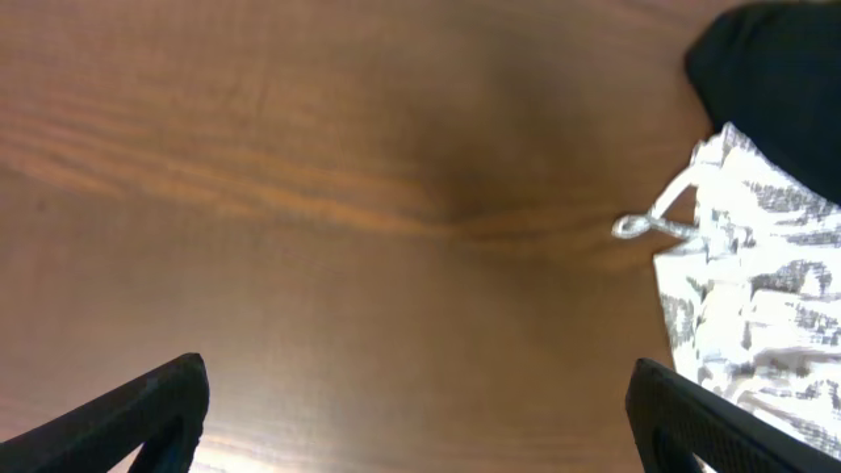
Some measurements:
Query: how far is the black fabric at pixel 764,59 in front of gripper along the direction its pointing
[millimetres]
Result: 316 mm.
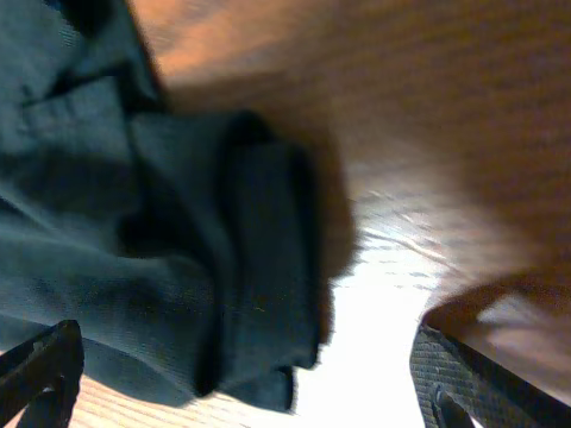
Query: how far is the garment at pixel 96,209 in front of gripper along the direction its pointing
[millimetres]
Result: 39 mm.
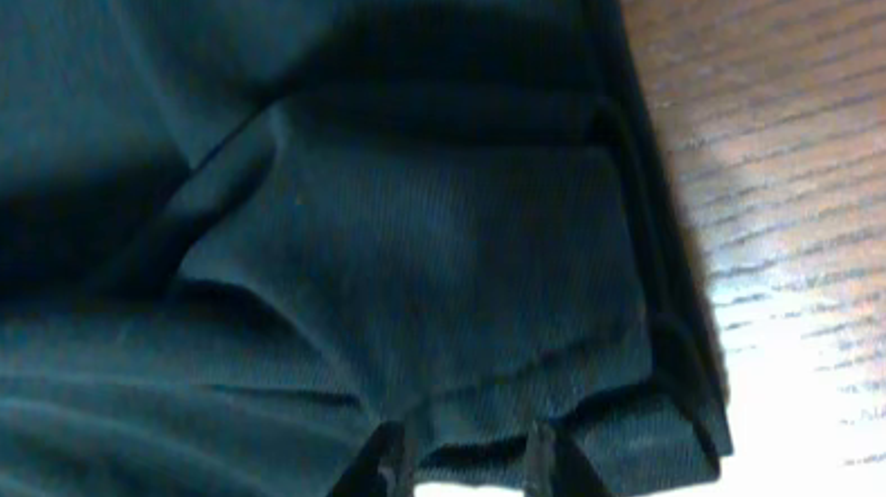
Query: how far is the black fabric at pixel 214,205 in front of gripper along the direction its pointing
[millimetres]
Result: 65 mm.
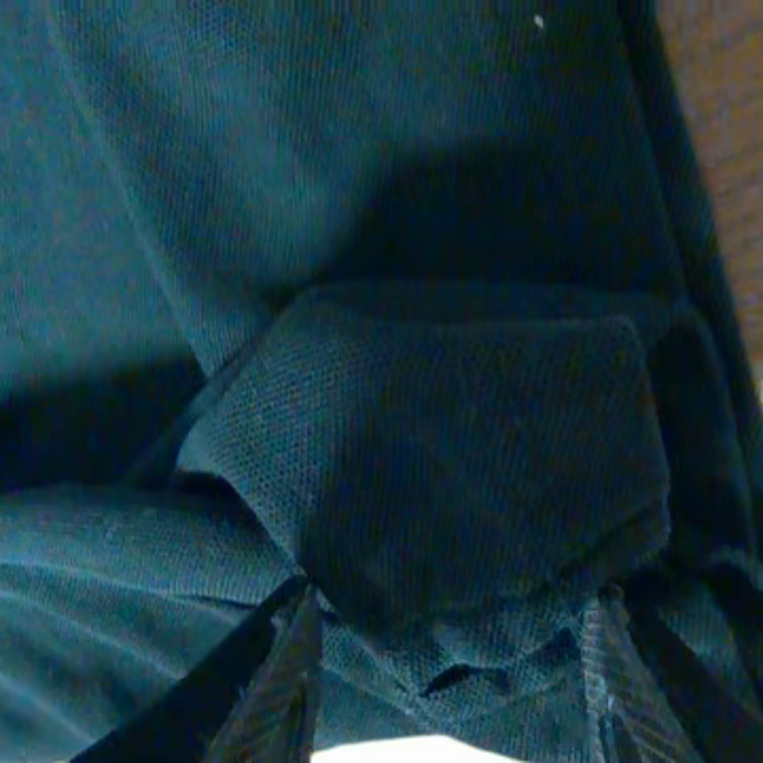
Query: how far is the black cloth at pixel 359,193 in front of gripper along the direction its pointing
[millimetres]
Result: 38 mm.
